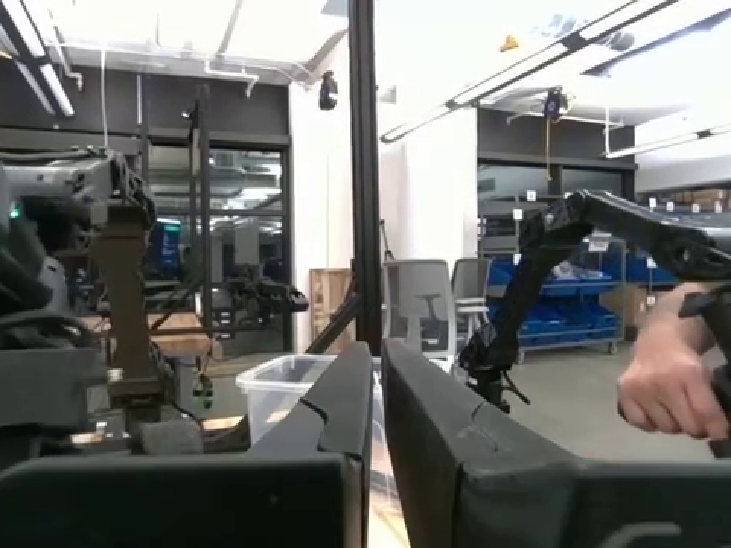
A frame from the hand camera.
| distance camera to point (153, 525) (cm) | 3.5 |
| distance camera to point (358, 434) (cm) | 6.5 |
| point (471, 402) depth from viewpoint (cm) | 7.5 |
